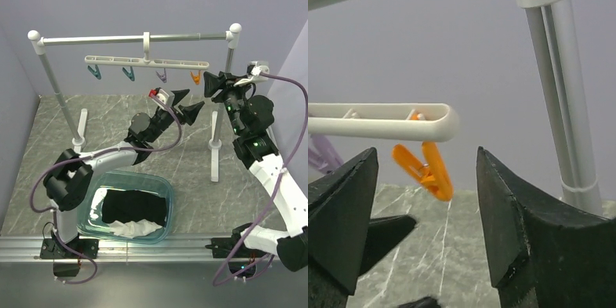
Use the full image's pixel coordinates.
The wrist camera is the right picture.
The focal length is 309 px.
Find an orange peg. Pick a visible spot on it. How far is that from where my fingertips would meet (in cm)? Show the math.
Where the fingertips would meet: pixel (425, 156), depth ~ 14.9 cm
Orange peg: pixel (426, 168), depth ~ 21.6 cm
Forward = object depth - fingertip depth = 21.6 - 14.9 = 6.7 cm
Right of the fingertips ~ -0.1 cm
Down from the fingertips ~ 1.7 cm
Straight-line distance = sqrt(forward**2 + right**2 + down**2) = sqrt(6.7**2 + (-0.1)**2 + 1.7**2) = 6.9 cm
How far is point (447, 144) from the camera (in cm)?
67.1
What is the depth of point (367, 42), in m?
0.583
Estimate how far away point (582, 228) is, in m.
0.042
